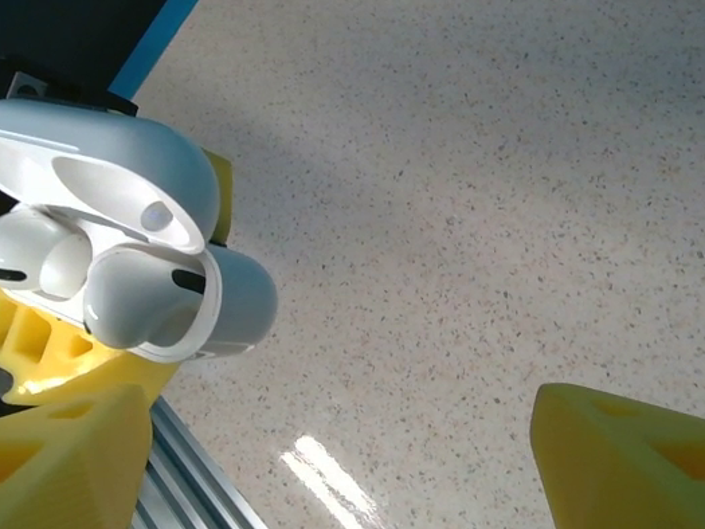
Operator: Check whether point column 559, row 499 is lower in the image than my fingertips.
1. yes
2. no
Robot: 1
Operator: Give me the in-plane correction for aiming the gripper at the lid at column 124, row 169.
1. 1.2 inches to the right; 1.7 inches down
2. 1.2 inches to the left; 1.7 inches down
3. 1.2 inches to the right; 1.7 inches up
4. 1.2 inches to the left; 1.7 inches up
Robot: 4
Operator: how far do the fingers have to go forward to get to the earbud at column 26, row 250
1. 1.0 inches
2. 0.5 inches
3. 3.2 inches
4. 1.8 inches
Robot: 2
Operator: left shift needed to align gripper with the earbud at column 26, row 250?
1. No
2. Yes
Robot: 2
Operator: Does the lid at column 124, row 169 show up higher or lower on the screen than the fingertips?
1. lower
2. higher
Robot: 2
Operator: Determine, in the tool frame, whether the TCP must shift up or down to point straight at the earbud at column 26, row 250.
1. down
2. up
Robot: 2
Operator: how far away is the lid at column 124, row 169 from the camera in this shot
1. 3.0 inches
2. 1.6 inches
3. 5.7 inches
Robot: 1
